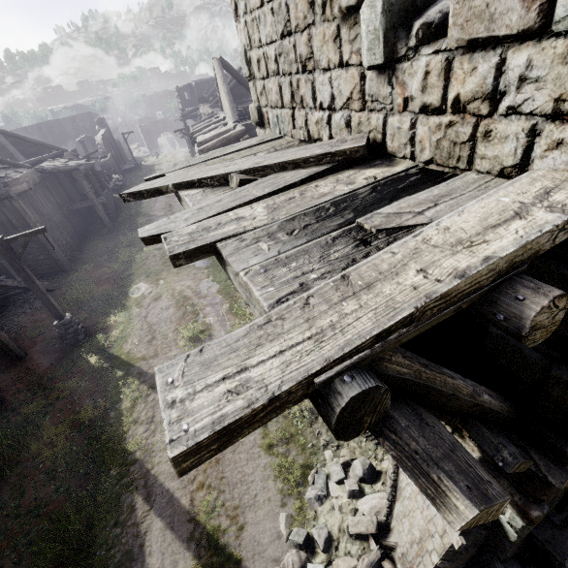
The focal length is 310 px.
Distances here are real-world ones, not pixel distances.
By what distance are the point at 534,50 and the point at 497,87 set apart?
0.85 feet

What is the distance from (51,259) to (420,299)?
22304mm

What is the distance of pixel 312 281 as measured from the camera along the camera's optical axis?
173 centimetres

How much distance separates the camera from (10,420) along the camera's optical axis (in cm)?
1004

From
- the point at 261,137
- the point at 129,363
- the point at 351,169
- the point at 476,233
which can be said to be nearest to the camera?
the point at 476,233

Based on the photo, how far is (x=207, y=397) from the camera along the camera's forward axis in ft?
4.02

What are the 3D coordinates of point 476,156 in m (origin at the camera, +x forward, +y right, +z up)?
(2.33, 1.48, 0.98)

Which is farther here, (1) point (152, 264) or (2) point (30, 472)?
(1) point (152, 264)

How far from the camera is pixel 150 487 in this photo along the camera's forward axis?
279 inches

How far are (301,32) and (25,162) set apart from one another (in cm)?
2731

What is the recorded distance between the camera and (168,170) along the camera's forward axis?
4849mm

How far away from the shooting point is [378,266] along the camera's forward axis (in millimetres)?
1621

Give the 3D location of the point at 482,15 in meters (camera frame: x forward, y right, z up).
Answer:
(1.89, 1.24, 1.69)

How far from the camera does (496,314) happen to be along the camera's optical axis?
147 cm

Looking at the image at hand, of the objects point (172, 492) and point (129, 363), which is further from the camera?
point (129, 363)

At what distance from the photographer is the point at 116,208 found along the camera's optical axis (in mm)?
27147

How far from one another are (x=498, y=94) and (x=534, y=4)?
46cm

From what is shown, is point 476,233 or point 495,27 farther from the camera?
point 495,27

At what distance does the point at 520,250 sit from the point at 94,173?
1197 inches

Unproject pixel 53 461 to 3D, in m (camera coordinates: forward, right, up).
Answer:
(8.28, -5.98, -4.62)

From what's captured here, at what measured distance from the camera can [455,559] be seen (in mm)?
4242

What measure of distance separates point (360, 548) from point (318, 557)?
75 cm

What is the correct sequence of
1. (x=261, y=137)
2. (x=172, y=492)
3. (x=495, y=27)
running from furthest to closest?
(x=172, y=492) → (x=261, y=137) → (x=495, y=27)
